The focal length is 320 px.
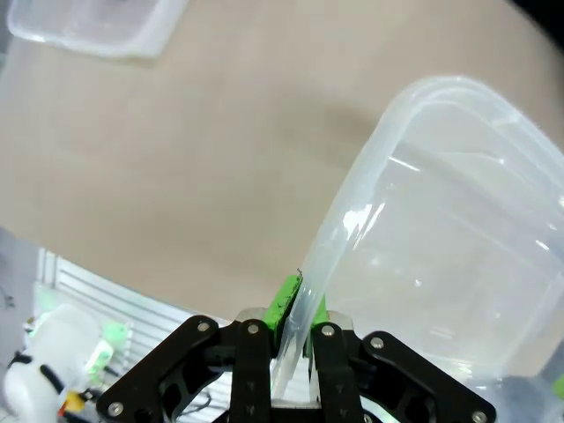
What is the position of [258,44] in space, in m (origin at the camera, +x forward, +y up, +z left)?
(0.331, 0.197, 0.027)

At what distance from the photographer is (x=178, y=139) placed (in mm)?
353

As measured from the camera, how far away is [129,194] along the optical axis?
364 millimetres

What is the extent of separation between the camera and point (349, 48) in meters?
0.337

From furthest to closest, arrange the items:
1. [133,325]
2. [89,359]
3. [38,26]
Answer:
[133,325] → [89,359] → [38,26]

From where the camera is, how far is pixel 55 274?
1.749 ft

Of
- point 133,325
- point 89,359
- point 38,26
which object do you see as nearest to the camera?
point 38,26

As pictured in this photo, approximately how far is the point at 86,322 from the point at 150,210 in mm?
352

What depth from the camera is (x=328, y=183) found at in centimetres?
37.5

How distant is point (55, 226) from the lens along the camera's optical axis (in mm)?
368

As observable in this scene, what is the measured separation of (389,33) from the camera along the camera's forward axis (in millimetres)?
333

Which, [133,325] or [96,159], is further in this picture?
[133,325]

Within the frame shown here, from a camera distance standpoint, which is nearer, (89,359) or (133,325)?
(89,359)

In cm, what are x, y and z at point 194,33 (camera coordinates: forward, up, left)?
(32.3, 21.4, 10.3)

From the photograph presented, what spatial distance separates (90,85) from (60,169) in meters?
0.118

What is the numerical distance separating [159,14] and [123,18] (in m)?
0.050

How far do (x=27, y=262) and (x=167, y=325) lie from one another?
1279 mm

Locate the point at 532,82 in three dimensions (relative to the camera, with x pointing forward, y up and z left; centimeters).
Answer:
(35.1, 20.6, -38.6)

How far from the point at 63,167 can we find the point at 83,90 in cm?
10.5

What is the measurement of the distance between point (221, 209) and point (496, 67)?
428 millimetres

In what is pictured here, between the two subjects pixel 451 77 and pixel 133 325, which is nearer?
pixel 451 77

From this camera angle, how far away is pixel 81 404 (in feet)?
1.854

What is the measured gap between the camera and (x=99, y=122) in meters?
0.341
